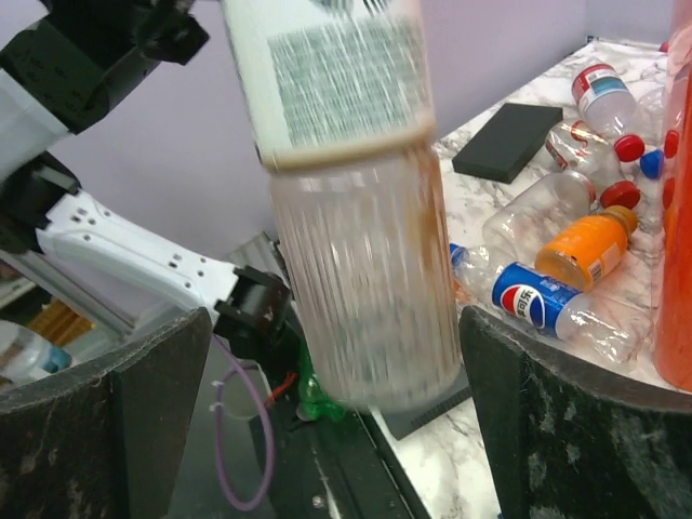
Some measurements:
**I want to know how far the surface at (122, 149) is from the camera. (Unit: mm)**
611

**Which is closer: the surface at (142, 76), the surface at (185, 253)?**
surface at (142, 76)

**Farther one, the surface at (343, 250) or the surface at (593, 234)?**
surface at (593, 234)

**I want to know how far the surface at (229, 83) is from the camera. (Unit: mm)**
623

